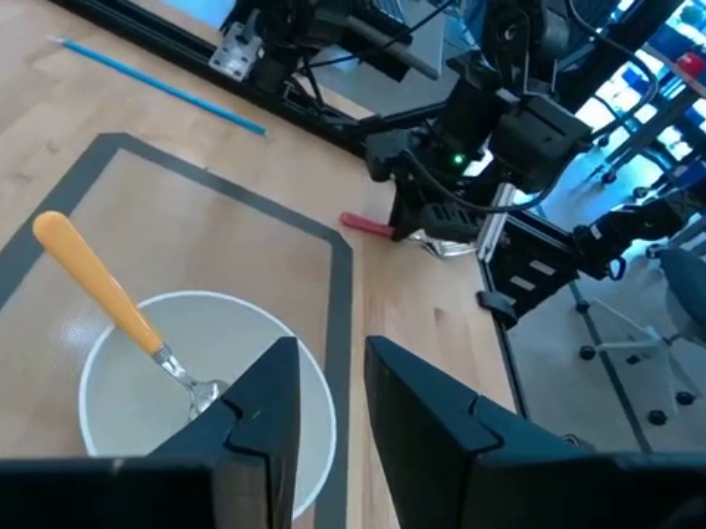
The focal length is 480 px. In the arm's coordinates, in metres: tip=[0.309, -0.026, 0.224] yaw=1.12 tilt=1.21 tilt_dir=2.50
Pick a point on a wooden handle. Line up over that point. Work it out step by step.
Wooden handle: at (56, 234)
Where the gripper would land: below the image
Offset right in the image ≈ -0.084 m
Offset up in the image ≈ 0.119 m
Image right, in the arm's axes = (cos(yaw), sin(yaw)) = (cos(1.12), sin(1.12)) = (0.436, 0.900)
Image up, in the arm's axes = (-sin(yaw), cos(yaw)) = (-0.900, 0.436)
Move = offset right × image right + offset up × image up = -0.084 × (0.436, 0.900) + 0.119 × (-0.900, 0.436) = (-0.144, -0.024) m
Target = tip + move = (0.309, -0.026) + (-0.144, -0.024) = (0.165, -0.050) m
Length of the move = √((-0.144)² + (-0.024)²) = 0.146 m
Lined up to begin with (within 0.02 m)? 0.146 ≥ 0.02, so no
